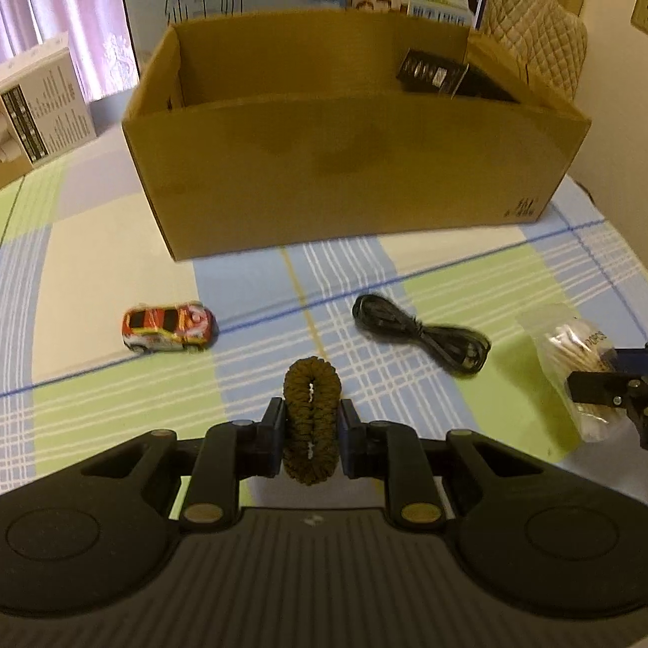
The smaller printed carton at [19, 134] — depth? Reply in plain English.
In this image, the depth of the smaller printed carton at [19, 134] is roughly 28.5 cm.

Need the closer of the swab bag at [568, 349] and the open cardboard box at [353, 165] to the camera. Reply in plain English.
Weighing the swab bag at [568, 349] against the open cardboard box at [353, 165] for camera distance, the nearer is the swab bag.

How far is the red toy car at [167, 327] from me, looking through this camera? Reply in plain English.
The red toy car at [167, 327] sits 22.4 cm from the camera.

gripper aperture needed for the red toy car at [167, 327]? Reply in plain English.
The true width of the red toy car at [167, 327] is 2.9 cm.

